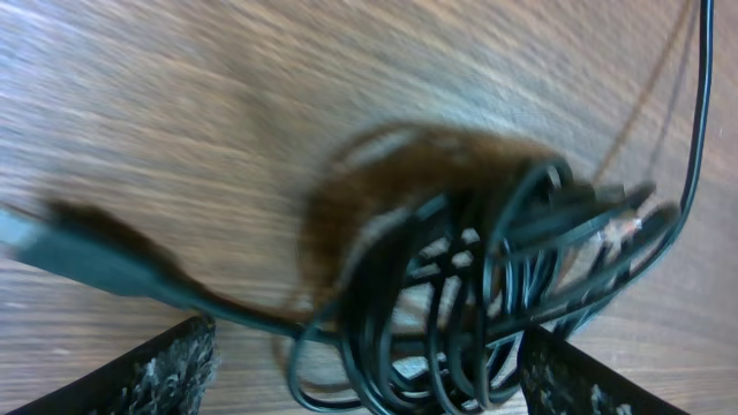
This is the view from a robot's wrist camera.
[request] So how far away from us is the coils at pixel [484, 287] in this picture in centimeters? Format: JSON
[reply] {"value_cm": 9.7}
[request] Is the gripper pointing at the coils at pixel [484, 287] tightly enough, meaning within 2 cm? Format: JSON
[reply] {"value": false}
